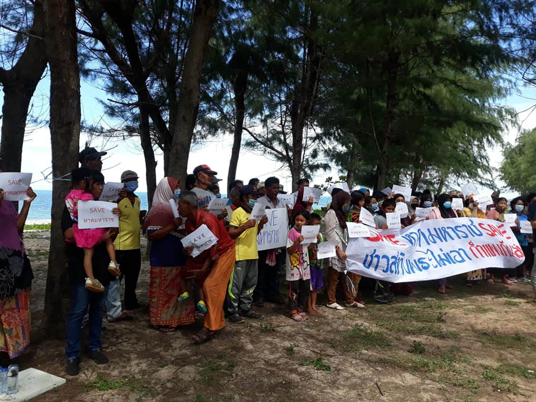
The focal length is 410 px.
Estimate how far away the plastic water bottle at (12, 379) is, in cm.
315.4
